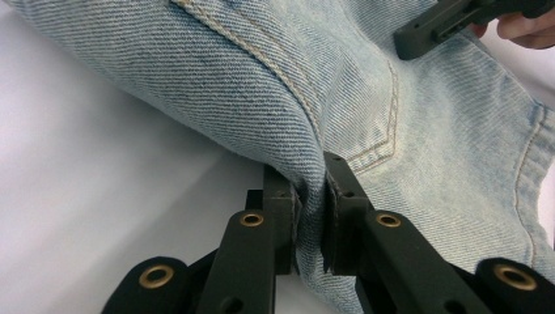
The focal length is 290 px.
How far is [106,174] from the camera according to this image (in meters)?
0.118

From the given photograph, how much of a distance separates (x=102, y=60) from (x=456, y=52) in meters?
0.209

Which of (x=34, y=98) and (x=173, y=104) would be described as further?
(x=34, y=98)

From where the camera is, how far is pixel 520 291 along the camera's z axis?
0.053 meters

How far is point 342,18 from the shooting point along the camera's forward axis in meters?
0.168

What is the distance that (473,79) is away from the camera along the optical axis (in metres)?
0.192

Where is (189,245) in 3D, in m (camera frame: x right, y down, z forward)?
(-0.037, 0.037, 0.117)

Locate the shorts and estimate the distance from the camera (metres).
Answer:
(443, 87), 0.193 metres

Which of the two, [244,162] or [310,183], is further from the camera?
[244,162]

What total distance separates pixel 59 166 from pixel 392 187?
16.0cm

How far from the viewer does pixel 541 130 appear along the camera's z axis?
0.196m

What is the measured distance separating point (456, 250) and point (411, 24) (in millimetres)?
134

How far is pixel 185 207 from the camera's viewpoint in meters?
0.123

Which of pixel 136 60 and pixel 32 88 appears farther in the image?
pixel 32 88

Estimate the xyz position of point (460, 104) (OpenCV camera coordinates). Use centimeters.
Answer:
(12.5, -3.7, 19.4)

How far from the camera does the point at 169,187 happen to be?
124 millimetres

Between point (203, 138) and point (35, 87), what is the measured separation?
7.4 centimetres

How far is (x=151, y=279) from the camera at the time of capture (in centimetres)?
5.7
